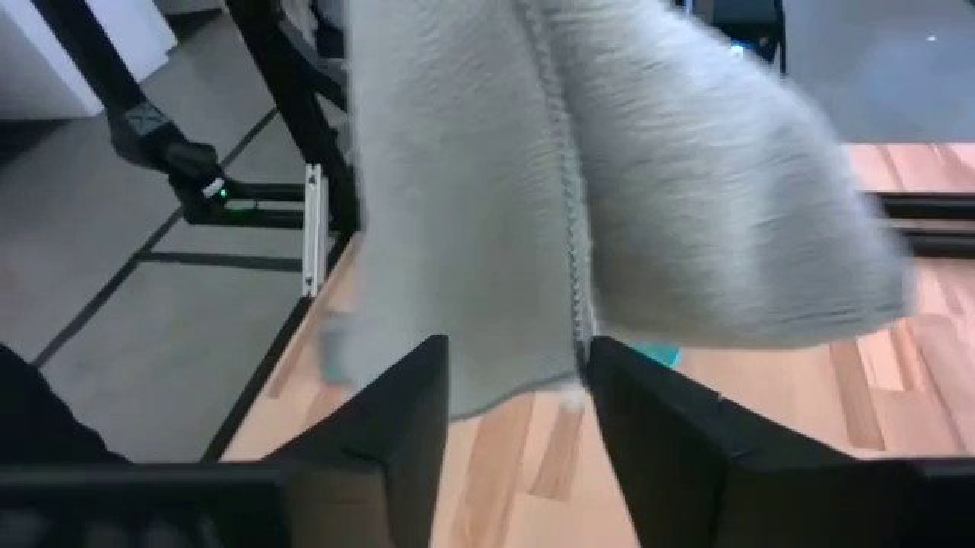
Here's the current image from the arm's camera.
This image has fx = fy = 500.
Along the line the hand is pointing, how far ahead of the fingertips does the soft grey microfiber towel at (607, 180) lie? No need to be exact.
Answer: It's 21 mm.
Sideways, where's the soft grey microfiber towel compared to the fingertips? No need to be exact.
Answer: 18 mm right, roughly.
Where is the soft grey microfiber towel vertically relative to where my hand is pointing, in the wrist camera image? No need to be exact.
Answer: Just 35 mm up.
